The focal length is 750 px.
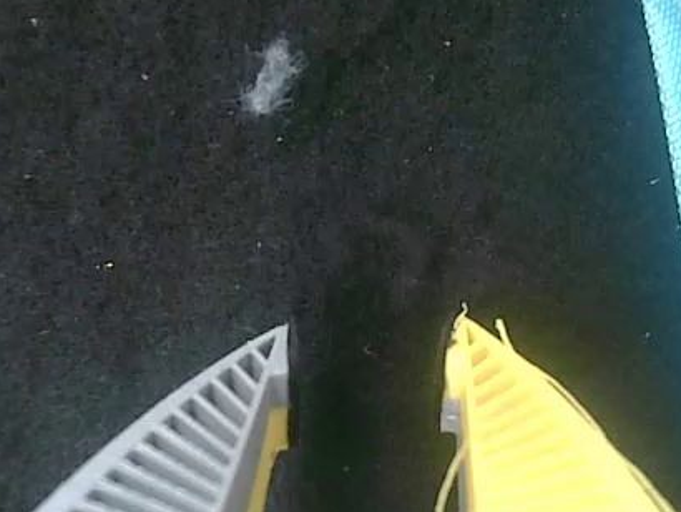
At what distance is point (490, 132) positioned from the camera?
14.4 cm

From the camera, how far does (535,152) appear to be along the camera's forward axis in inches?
5.65

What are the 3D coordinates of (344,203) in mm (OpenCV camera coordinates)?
(1, -10, 145)

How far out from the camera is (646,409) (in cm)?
13.8

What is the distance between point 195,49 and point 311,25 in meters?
0.023

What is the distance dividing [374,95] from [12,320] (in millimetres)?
81

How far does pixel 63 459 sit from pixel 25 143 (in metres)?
0.061

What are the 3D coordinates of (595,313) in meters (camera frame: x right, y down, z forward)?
(0.048, 0.011, 0.140)

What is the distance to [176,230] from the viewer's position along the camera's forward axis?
14.6cm

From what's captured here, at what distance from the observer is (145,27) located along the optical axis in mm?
150

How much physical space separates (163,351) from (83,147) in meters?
0.043

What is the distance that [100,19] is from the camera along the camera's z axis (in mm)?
151

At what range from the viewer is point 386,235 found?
0.472 feet

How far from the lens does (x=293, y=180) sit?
0.479ft

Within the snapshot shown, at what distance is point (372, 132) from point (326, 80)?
14 mm

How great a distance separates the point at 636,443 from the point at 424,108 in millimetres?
74

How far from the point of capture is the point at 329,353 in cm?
14.3

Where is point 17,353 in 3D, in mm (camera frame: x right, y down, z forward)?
(-61, 18, 146)
